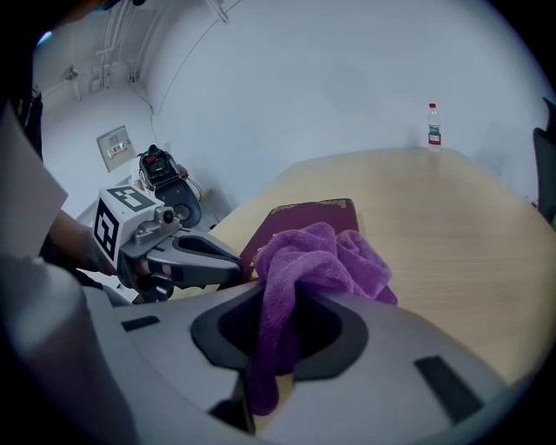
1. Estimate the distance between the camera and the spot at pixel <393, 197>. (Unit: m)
The camera sees the spot at pixel <393, 197> at a depth of 0.251 metres.
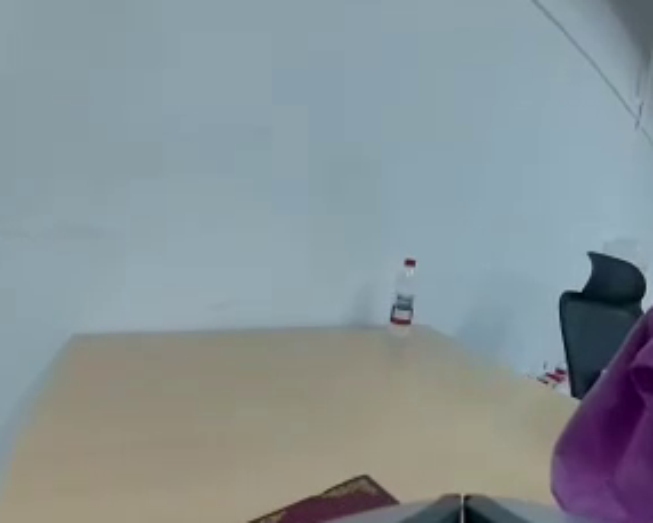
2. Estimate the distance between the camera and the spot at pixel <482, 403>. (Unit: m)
The camera sees the spot at pixel <482, 403> at a depth of 0.601 metres.
